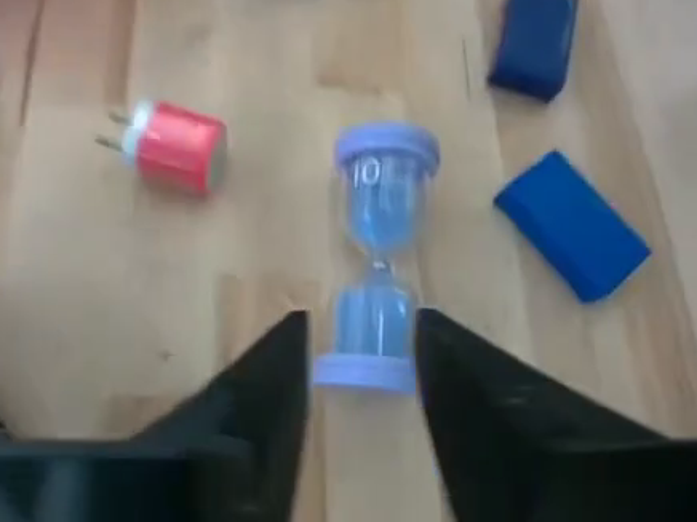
Question: Give the along-axis distance from the fingertip plane to the purple cap seen at <386, 136>.
(A) 69.2 centimetres
(B) 36.6 centimetres
(C) 10.2 centimetres
(D) 19.4 centimetres
Answer: C

Question: Is the gripper's aim off the purple cap seen at <386, 136> by no more than 1 centimetre?
(A) Yes
(B) No
Answer: B

